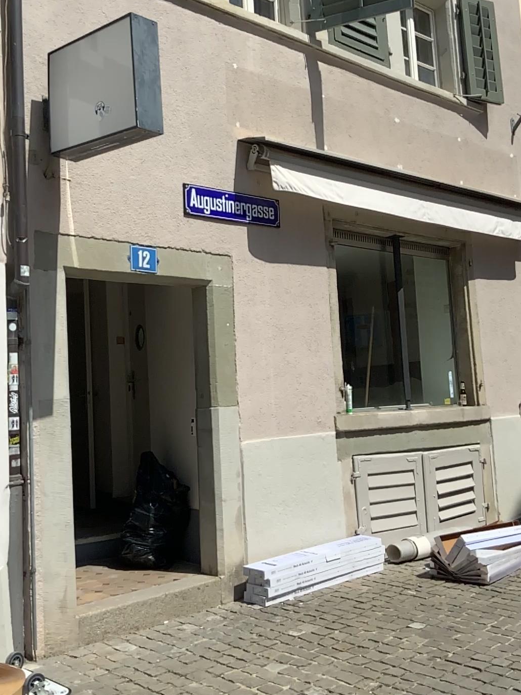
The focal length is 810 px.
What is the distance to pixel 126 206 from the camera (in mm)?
4952

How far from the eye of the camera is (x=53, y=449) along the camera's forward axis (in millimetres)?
4424

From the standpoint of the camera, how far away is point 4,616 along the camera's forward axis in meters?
4.17

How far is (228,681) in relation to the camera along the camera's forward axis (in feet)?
12.7

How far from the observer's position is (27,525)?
4337 mm

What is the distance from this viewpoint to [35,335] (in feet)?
14.5

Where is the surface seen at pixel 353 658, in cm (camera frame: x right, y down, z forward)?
(47, 155, 411)

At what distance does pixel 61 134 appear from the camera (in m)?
4.18

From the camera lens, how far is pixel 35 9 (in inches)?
183

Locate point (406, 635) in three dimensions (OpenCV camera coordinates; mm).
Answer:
(783, 1538, 4387)

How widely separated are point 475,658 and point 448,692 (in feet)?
1.34

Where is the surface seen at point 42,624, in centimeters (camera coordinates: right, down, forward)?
(-115, 146, 433)

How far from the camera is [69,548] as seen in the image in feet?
14.7
